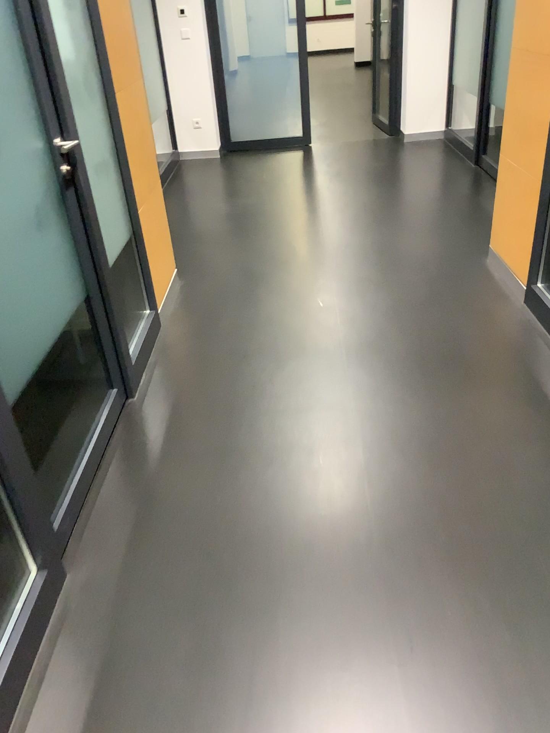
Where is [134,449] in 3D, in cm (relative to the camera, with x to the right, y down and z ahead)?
(-51, 33, 223)

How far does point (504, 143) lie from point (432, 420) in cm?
160

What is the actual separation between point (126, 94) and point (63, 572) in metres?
2.05

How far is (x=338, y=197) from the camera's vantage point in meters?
4.62

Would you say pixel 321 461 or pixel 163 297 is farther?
pixel 163 297

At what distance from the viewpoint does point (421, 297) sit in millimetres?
3100

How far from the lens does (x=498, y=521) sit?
5.81ft

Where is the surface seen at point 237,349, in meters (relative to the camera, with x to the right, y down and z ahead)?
(-0.17, -0.04, 2.79)

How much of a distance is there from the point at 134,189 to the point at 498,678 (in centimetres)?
246

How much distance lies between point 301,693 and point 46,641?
663mm

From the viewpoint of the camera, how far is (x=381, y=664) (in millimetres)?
1431

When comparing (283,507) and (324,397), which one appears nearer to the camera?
(283,507)

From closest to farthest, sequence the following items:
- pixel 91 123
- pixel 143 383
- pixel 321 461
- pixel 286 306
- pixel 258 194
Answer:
pixel 321 461, pixel 91 123, pixel 143 383, pixel 286 306, pixel 258 194

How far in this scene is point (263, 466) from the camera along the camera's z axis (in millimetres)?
2070

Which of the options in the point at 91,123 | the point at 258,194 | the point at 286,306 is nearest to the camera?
the point at 91,123

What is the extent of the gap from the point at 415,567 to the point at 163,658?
27.5 inches

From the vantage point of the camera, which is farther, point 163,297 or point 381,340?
point 163,297

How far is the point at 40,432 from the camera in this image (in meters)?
2.32

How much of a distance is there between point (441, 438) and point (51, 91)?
1718 millimetres

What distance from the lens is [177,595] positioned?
5.39 feet

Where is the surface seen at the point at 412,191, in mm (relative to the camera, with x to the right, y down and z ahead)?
(1059, -1272, 4633)

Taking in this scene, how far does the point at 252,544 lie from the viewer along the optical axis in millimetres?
1776

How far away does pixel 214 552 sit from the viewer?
69.3 inches
